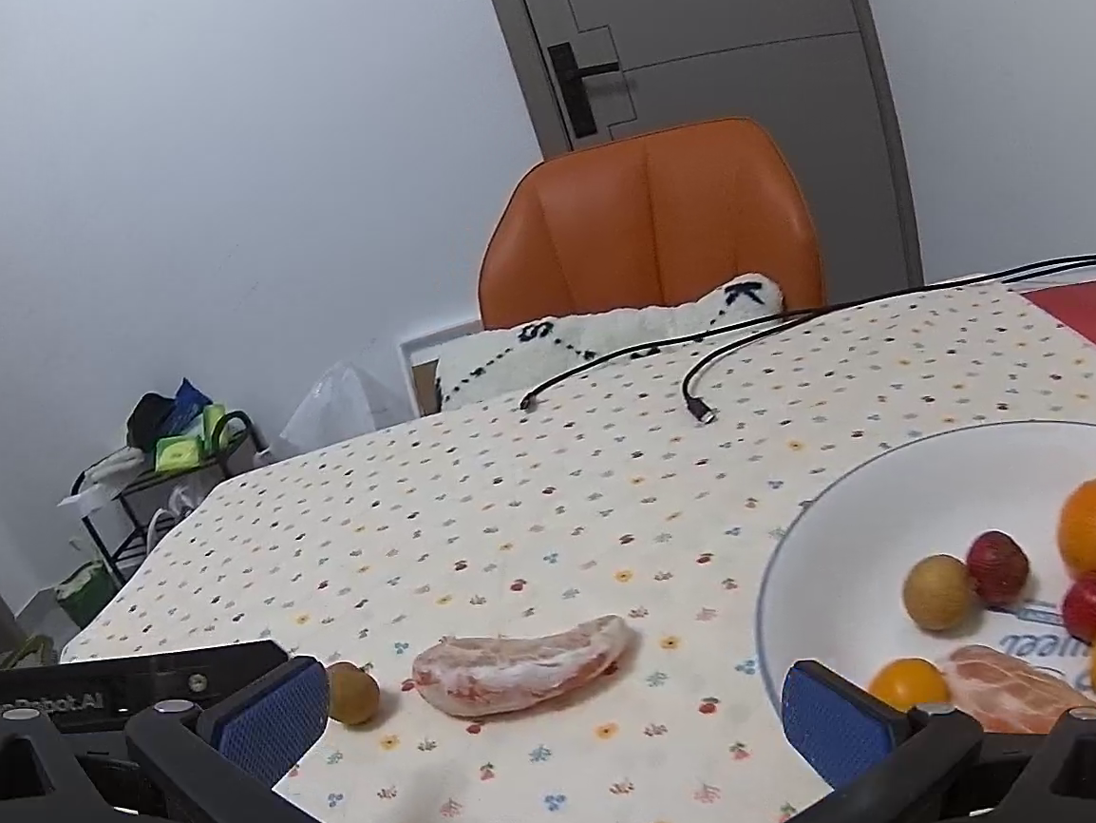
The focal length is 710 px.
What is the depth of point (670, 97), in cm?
146.0
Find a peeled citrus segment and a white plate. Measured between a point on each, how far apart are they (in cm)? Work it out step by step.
Peeled citrus segment: at (465, 679), depth ~ 25.5 cm
White plate: at (829, 597), depth ~ 22.9 cm
Difference across the image ~ 13.1 cm
Depth difference = 25.5 - 22.9 = 2.6 cm
Distance = sqrt(difference across the image**2 + depth difference**2) = sqrt(13.1**2 + 2.6**2) = 13.4 cm
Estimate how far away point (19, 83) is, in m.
1.38
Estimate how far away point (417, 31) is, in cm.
140.3
